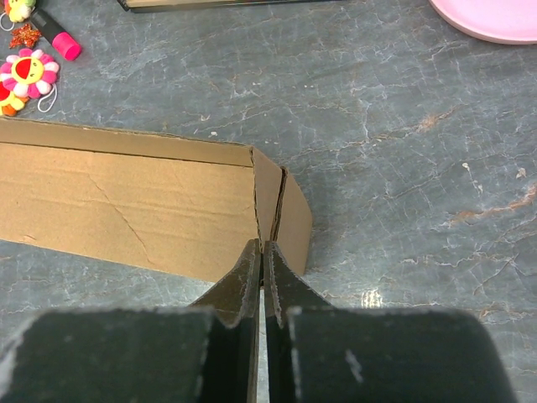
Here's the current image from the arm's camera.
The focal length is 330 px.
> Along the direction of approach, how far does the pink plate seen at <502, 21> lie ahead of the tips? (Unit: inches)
Approximately 10.6 in.
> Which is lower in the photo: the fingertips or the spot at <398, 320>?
The spot at <398, 320>.
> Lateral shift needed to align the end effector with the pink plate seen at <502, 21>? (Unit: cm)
Right: 24.2 cm.
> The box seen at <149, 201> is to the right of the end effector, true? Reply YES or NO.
NO.
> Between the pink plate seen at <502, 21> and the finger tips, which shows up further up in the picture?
The pink plate seen at <502, 21>.
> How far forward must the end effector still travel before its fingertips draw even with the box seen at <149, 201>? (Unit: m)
Approximately 0.034 m.
